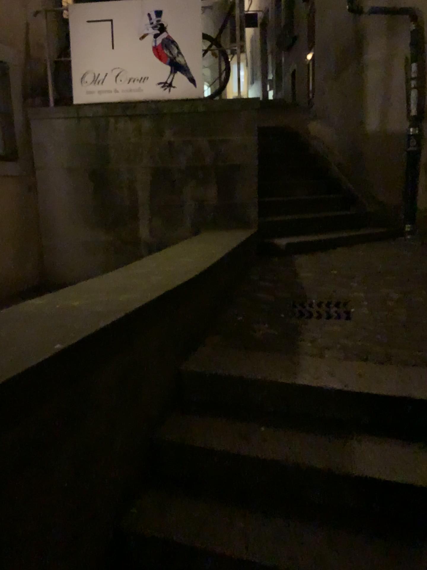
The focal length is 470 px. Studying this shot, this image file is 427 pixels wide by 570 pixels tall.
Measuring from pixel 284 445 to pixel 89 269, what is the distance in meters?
3.50

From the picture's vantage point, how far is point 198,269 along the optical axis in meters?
2.46

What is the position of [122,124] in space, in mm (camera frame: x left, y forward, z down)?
(859, 4508, -1465)

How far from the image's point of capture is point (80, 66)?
14.7ft

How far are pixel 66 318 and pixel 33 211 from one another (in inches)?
133

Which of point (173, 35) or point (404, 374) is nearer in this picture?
point (404, 374)

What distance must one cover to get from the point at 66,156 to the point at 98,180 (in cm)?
38

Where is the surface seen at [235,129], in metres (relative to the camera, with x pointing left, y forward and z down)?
(-0.22, 4.45, -1.40)

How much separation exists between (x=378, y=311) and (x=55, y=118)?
3.48 m

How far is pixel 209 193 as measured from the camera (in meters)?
4.56

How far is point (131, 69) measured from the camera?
446cm

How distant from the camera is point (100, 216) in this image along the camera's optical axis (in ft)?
15.4

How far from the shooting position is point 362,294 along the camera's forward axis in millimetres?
3215

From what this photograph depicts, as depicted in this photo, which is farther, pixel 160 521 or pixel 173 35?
pixel 173 35

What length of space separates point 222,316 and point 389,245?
266cm

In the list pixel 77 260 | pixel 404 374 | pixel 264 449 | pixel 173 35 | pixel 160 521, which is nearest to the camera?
pixel 160 521

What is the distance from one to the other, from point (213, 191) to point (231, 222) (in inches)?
13.6

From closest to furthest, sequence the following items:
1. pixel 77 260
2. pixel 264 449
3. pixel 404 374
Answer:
pixel 264 449
pixel 404 374
pixel 77 260

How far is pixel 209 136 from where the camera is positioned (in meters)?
4.47

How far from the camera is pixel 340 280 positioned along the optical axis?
3.59 meters

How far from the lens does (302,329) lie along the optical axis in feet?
8.37

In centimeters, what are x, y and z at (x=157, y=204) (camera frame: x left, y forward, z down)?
(54, 464, -72)
